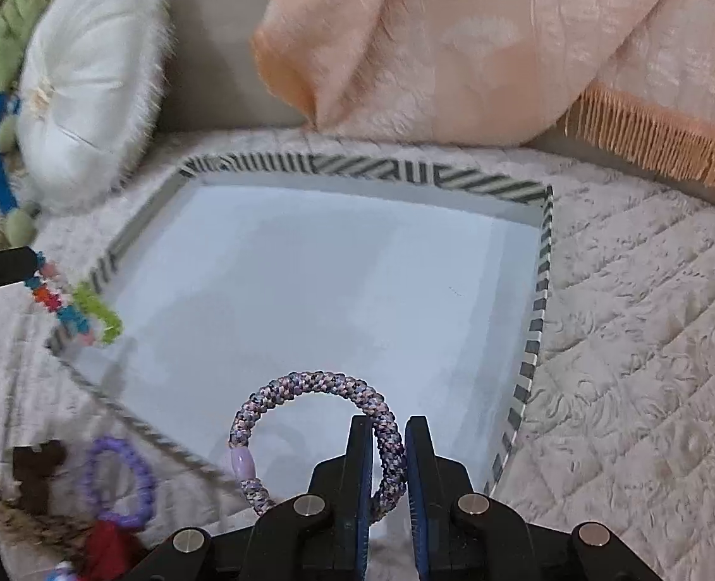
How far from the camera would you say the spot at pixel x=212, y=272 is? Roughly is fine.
That's 289 millimeters.
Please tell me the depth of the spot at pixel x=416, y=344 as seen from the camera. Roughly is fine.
It's roughly 214 millimeters from the lens.
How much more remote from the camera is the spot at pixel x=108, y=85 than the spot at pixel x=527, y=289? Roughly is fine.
I'd say 127 millimeters.
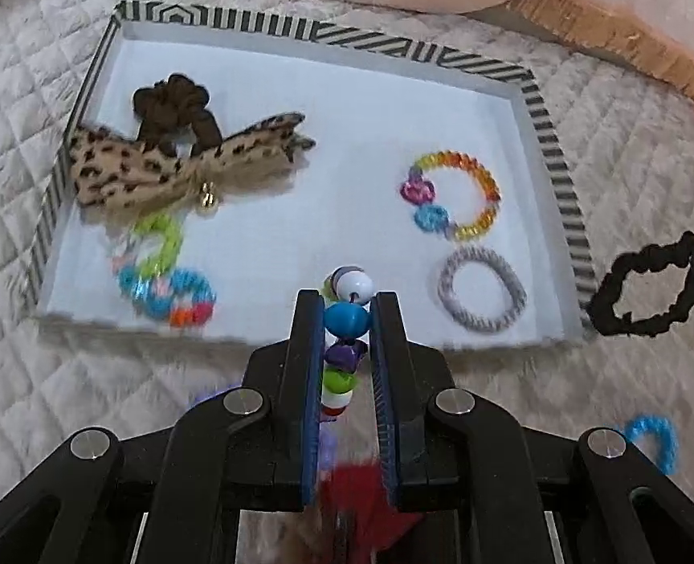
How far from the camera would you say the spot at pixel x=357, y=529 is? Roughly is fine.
That's 208 millimeters.
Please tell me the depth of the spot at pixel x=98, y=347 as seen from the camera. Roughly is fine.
It's roughly 241 millimeters from the lens.
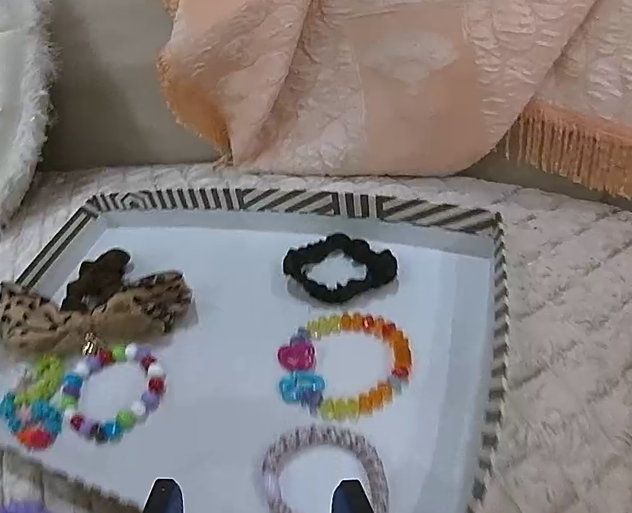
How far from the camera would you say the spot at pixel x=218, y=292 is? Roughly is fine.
That's 310 millimeters.
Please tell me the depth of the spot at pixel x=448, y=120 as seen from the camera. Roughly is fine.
It's roughly 347 millimeters from the lens.
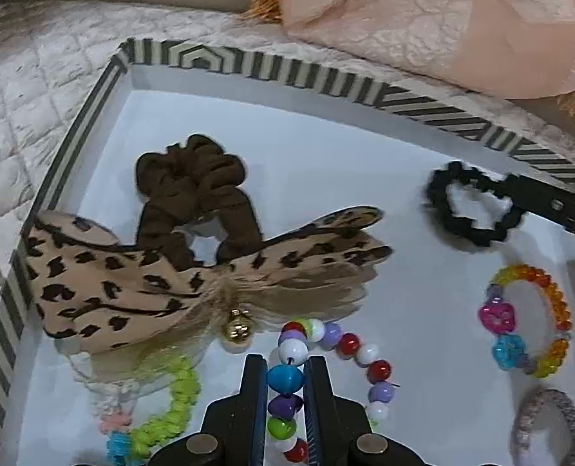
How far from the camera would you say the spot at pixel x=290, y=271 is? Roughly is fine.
That's 156 millimeters.
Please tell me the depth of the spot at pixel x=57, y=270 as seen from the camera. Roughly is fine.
It's roughly 117 millimeters from the lens.
